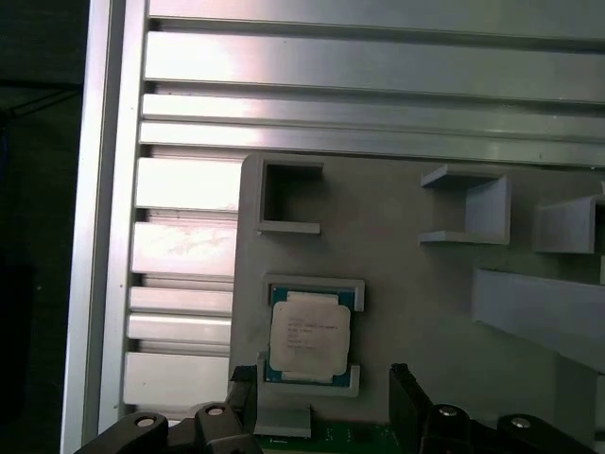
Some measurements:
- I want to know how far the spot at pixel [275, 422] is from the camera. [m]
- 0.202 m
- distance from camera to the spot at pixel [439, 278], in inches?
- 8.7 in
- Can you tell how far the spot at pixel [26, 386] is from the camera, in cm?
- 106.6 cm
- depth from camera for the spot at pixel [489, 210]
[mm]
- 196 mm
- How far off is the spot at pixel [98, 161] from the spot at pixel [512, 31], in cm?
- 27.1 cm
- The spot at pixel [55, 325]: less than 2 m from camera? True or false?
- True
